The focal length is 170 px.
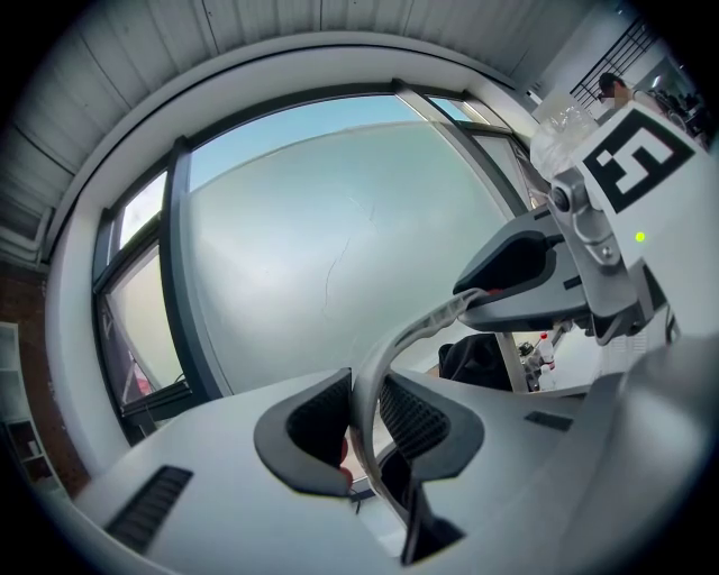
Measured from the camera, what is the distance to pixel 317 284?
611mm

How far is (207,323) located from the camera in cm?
54.1

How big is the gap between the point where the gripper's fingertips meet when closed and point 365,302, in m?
0.507

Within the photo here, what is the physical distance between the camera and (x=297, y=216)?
650mm

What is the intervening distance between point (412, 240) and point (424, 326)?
639mm

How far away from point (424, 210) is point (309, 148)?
665 millimetres

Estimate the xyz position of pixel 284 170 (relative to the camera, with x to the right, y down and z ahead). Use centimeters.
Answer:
(-36.4, -55.8, 68.6)

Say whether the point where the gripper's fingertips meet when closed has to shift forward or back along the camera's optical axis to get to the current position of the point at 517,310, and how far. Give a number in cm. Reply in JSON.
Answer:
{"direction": "back", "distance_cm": 2.0}

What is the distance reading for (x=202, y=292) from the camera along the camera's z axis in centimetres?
55.7

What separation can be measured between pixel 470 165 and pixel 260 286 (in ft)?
4.381

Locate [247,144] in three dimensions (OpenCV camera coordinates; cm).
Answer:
(-65.4, -82.2, 70.5)

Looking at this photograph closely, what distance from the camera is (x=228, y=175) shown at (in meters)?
0.656

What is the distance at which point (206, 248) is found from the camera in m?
0.586

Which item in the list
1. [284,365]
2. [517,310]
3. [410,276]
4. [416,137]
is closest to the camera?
[517,310]

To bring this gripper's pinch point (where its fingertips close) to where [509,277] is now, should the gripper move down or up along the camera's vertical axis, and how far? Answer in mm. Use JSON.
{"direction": "up", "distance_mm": 61}

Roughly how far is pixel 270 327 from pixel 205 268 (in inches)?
15.74

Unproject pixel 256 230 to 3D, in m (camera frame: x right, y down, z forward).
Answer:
(-0.430, -0.229, 0.623)

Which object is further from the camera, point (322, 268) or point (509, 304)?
point (322, 268)

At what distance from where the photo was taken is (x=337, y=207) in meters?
0.674

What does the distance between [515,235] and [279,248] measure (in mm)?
686

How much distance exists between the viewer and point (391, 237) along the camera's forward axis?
67.5 cm

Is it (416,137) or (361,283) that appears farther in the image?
(416,137)

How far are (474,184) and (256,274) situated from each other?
4.008ft

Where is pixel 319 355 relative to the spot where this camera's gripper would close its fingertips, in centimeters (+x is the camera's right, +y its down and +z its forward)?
(-15.3, 19.4, 46.0)

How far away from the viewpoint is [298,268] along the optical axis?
0.614m

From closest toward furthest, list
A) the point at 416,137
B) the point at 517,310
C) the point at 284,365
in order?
the point at 517,310, the point at 284,365, the point at 416,137
